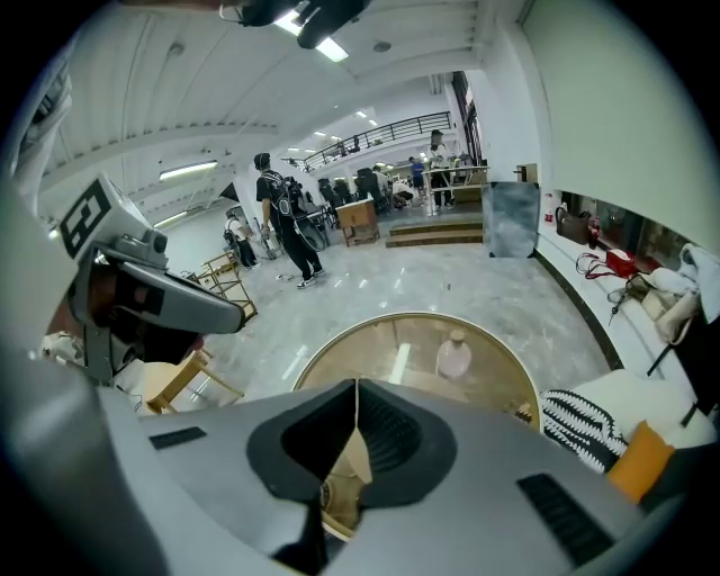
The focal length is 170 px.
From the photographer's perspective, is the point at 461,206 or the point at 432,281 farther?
the point at 461,206

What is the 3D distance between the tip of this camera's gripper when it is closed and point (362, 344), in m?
0.48

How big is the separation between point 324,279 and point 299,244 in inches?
21.47

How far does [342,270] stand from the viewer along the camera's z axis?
2266mm

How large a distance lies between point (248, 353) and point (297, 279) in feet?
4.50

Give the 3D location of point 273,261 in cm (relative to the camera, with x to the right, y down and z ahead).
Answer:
(-220.4, -85.0, 405.0)

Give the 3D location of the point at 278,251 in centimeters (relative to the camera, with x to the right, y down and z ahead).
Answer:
(-226.8, -120.4, 439.6)

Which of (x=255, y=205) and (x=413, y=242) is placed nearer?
(x=413, y=242)

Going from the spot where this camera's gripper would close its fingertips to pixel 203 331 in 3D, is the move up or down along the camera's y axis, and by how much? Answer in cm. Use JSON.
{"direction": "up", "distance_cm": 2.4}

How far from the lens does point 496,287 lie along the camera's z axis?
118.4cm

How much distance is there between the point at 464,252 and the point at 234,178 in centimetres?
581.2

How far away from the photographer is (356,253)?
2738 mm

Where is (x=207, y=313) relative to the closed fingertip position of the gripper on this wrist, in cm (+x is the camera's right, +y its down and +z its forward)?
(-11.3, -3.8, 0.1)

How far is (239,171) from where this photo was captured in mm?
3346

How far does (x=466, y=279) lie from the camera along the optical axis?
139.5cm

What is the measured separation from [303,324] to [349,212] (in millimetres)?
2189

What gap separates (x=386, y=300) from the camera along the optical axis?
144.0cm

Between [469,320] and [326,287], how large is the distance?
4.872 ft

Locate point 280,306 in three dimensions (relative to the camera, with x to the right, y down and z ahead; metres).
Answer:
(-0.910, 0.136, 1.848)

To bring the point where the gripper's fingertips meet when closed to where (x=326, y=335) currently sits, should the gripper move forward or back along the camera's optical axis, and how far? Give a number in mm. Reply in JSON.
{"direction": "forward", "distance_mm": 1143}

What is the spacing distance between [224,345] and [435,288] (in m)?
2.14

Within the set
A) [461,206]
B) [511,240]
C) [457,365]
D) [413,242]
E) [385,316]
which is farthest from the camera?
[461,206]

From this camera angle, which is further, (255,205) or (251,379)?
(255,205)

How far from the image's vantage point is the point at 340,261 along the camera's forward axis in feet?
8.56

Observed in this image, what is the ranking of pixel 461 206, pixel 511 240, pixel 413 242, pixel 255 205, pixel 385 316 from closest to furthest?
1. pixel 385 316
2. pixel 511 240
3. pixel 413 242
4. pixel 461 206
5. pixel 255 205

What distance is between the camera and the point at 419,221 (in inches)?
107.00

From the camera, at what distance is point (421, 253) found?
210.9 centimetres
